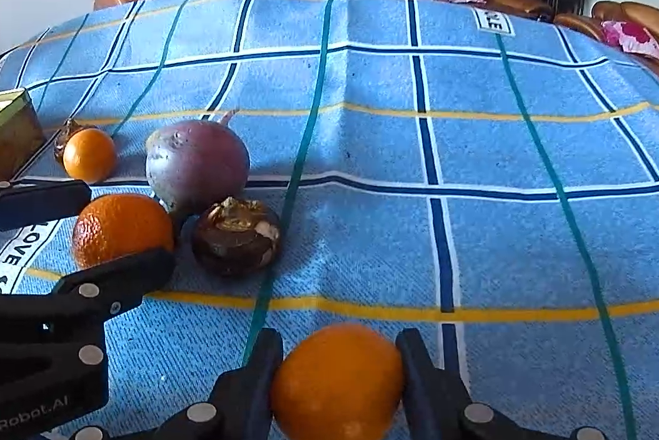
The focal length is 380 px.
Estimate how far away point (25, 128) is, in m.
0.234
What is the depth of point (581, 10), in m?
2.721
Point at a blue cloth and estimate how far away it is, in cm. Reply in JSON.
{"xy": [503, 189], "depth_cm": 20.2}
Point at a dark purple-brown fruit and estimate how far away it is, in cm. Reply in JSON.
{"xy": [236, 240], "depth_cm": 15.6}
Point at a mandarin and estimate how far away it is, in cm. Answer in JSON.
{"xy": [336, 389], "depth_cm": 8.9}
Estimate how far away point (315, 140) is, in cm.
23.3
